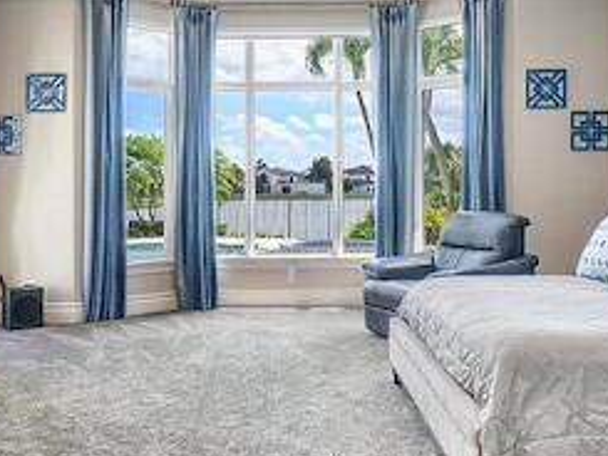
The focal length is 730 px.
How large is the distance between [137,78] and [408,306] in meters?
3.57

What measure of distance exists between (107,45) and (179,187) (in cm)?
127

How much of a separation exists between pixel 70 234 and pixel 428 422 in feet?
11.7

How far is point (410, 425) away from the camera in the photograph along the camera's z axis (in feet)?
10.4

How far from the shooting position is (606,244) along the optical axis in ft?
12.1

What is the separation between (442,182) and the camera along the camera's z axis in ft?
20.5

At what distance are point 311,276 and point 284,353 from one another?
188 centimetres

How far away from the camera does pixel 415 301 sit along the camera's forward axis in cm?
338

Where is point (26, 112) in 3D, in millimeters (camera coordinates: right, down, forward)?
(-2126, -885, 5479)

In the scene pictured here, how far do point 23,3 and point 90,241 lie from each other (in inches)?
73.8

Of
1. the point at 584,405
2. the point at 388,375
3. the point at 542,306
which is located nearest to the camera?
the point at 584,405

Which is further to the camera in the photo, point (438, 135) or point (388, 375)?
point (438, 135)

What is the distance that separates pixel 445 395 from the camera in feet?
8.38

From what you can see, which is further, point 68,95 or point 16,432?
point 68,95

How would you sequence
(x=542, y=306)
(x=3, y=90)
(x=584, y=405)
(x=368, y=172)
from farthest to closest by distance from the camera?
(x=368, y=172)
(x=3, y=90)
(x=542, y=306)
(x=584, y=405)

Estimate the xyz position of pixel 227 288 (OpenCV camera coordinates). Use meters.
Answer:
(-0.67, 0.52, 6.30)

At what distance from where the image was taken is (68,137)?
5.50 meters

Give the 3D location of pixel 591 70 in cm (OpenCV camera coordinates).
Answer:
(212, -117, 542)

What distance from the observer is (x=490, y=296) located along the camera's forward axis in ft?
10.1

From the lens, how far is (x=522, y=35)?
541 centimetres

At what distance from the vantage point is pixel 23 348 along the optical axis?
15.3ft

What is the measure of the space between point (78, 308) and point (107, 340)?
0.80 meters
